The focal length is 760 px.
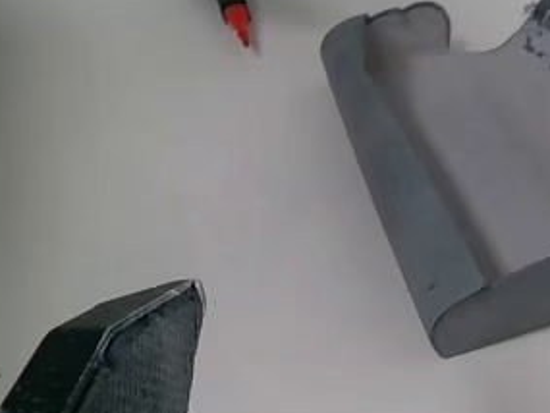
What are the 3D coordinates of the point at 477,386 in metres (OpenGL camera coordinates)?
(0.058, -0.052, -0.211)

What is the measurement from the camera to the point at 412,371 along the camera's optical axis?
0.218 meters

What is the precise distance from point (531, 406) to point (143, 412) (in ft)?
0.504

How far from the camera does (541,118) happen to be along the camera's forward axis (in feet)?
0.943

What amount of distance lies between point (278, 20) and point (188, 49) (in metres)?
0.044

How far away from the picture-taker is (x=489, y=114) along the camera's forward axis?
293 mm

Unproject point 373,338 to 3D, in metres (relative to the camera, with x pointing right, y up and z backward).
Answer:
(0.030, -0.040, -0.228)

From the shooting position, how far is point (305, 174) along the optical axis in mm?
286

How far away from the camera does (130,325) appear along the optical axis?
8.0 cm

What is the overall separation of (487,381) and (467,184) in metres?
0.082

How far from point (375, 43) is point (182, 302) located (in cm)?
21.9

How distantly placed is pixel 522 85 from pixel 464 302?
0.137m

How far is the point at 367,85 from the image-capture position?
0.267 metres

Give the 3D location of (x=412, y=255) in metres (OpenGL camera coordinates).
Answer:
(0.040, -0.014, -0.218)

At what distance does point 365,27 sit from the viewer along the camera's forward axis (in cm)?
29.0

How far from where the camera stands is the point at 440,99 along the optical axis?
30.0cm

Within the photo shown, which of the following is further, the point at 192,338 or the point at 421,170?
the point at 421,170

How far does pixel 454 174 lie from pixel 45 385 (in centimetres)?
22.1

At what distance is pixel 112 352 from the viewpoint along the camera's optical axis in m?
0.075
